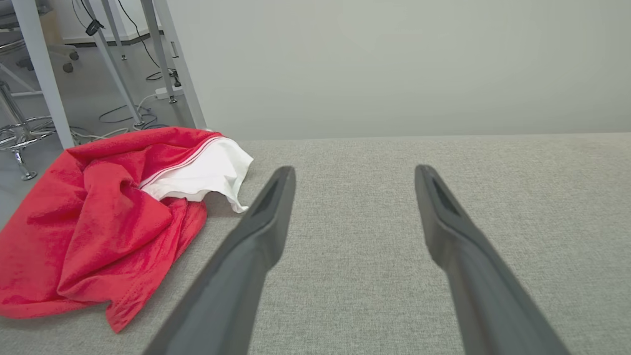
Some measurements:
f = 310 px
farthest of the spot at (327, 128) and the spot at (504, 29) = the spot at (327, 128)
farthest of the spot at (427, 4) and the spot at (601, 337) = the spot at (427, 4)
farthest of the spot at (598, 236) and the spot at (595, 163) = the spot at (595, 163)
the spot at (603, 183) depth (from camera) = 0.320 meters
range the spot at (603, 183) to the spot at (595, 163) = 0.050 meters
spatial distance the spot at (427, 4) to the spot at (598, 236) = 0.460 meters
